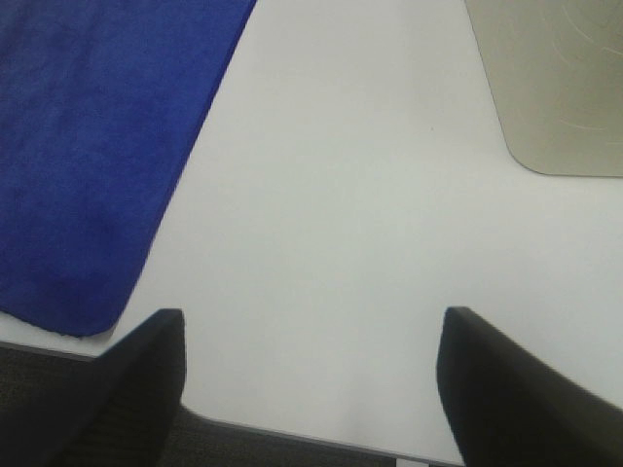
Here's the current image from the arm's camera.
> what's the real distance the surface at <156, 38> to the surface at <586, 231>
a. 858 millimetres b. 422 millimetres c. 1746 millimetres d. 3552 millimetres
b.
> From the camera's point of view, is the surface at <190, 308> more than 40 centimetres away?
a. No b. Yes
a.
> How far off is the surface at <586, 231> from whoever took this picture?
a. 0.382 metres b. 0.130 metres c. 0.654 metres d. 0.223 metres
a.
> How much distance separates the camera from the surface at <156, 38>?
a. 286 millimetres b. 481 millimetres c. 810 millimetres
b.
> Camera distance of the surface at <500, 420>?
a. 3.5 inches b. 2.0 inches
a.
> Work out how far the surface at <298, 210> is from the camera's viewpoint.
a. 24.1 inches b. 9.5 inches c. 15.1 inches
c.
